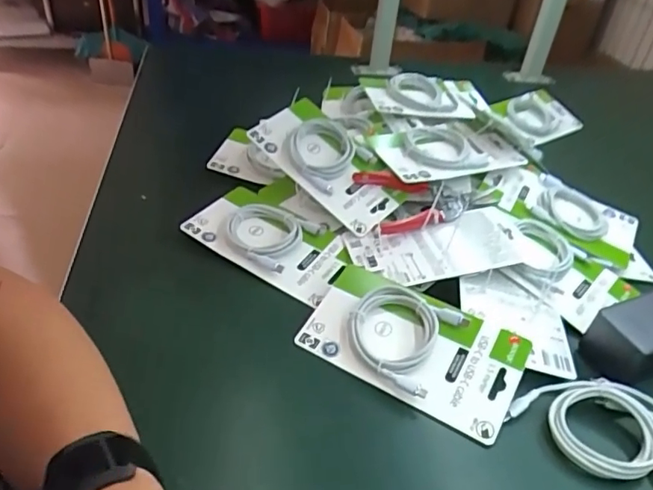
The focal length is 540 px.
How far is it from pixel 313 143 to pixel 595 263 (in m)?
0.333

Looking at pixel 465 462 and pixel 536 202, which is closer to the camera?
pixel 465 462

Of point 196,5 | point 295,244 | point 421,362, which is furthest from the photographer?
point 196,5

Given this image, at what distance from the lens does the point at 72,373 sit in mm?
311

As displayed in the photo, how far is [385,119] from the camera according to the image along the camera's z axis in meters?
0.715

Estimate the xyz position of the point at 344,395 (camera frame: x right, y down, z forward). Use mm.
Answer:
(15, 125, 444)

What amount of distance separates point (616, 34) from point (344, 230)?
86.13 inches

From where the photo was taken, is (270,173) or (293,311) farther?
(270,173)

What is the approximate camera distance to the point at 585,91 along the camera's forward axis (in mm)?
1050

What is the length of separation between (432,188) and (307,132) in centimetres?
15.6

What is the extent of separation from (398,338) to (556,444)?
0.144m

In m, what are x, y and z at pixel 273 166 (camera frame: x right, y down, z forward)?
(-0.068, -0.099, 0.680)

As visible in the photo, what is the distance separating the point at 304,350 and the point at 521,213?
302 millimetres

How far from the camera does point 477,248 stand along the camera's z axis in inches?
21.16

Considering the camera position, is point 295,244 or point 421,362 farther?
point 295,244

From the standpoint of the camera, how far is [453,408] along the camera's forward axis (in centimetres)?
42.3

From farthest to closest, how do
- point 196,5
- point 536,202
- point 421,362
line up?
1. point 196,5
2. point 536,202
3. point 421,362

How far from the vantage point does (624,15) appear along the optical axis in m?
2.160

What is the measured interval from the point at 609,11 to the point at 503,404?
7.412ft

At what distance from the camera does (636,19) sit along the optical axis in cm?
212.1

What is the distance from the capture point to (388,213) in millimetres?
596

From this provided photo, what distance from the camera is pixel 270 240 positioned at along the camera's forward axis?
56.3cm

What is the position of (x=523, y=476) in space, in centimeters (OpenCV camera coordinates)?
(14.4, 16.9, 39.2)
